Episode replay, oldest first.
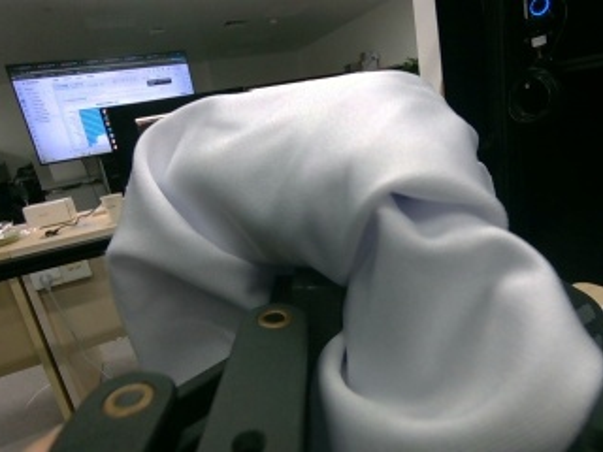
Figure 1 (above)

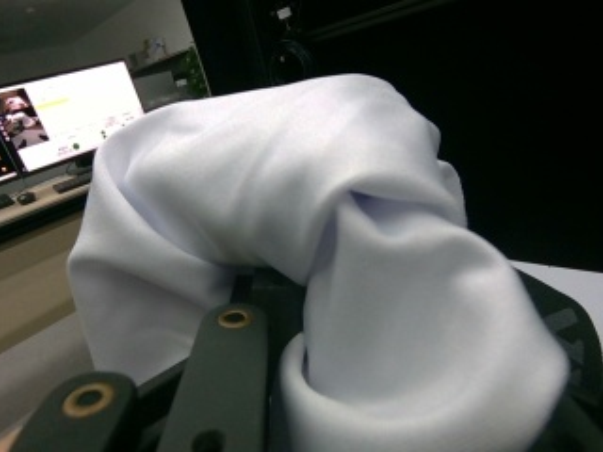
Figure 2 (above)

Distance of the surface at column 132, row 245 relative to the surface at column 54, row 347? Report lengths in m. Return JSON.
{"answer_m": 2.34}
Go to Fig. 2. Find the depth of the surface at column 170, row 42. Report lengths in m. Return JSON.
{"answer_m": 5.61}
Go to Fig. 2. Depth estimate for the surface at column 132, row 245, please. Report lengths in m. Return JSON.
{"answer_m": 0.09}
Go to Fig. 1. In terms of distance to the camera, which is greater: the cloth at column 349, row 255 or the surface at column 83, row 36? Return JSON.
{"answer": "surface at column 83, row 36"}
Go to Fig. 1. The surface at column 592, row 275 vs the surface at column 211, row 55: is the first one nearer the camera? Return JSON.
{"answer": true}
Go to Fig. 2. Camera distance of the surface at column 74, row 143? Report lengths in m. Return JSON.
{"answer_m": 1.77}
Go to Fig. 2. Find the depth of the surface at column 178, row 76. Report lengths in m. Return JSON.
{"answer_m": 5.53}
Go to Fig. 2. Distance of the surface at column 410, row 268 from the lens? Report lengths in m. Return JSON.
{"answer_m": 0.07}
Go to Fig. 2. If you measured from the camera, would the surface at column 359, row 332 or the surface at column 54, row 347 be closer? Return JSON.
{"answer": "surface at column 359, row 332"}
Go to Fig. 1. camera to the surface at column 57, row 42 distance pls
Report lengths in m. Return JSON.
{"answer_m": 4.72}
